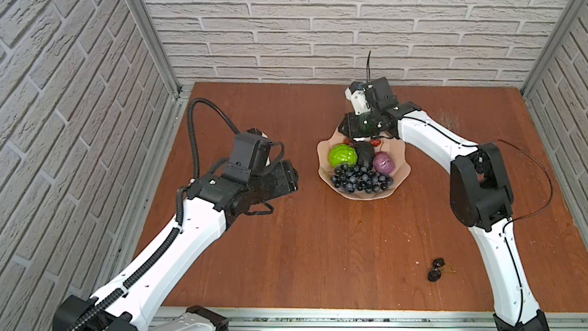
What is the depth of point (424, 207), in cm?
97.6
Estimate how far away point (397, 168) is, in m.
1.01
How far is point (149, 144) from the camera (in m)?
1.12
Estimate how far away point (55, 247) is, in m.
0.73
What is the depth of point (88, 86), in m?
0.83
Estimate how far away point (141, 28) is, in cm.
105.3
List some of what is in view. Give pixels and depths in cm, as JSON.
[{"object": "dark grape bunch", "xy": [352, 179], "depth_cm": 91.9}, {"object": "dark cherry pair", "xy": [434, 274], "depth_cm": 83.6}]
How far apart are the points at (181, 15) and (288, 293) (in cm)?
81.0
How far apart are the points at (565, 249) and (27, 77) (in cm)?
121.0
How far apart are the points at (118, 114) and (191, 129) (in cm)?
42.1
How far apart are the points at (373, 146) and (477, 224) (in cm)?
44.6
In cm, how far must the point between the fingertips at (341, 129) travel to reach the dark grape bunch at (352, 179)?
17.9
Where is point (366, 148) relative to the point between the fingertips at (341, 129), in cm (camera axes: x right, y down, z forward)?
6.9, 5.3, -1.5
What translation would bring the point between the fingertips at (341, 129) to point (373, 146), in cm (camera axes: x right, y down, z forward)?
9.2, 4.8, -0.2
